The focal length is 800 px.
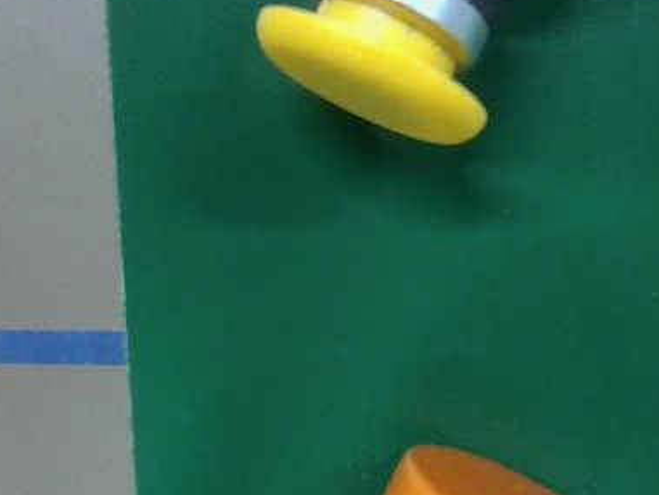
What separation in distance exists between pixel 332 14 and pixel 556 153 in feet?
0.167

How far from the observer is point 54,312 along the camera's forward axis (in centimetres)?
23.2

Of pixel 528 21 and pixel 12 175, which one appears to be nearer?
pixel 528 21

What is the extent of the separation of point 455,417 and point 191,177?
0.069 metres

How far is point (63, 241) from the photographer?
0.230 m

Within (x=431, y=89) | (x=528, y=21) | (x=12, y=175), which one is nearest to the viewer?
(x=431, y=89)

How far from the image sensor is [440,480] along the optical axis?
0.134 meters

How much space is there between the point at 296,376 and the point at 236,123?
50mm

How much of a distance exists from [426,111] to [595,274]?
0.049 metres

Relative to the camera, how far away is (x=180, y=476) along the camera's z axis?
0.161m

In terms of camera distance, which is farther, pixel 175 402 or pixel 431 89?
pixel 175 402

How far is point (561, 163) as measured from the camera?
0.150 m

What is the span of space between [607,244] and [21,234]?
161 millimetres

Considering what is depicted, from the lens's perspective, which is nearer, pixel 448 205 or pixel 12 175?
pixel 448 205

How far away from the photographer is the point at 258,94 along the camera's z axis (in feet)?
0.502

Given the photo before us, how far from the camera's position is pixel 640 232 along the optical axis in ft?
0.491

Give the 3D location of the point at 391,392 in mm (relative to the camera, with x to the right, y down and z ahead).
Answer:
(12, 28, 156)

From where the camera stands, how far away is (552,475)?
6.11 inches

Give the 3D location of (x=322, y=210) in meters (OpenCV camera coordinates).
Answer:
(-0.001, -0.007, 0.154)

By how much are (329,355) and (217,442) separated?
29 mm

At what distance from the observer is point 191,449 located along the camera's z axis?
0.160m

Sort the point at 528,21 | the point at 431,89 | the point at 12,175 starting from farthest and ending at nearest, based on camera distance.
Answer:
1. the point at 12,175
2. the point at 528,21
3. the point at 431,89

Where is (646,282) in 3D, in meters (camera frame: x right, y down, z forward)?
(0.060, 0.007, 0.150)
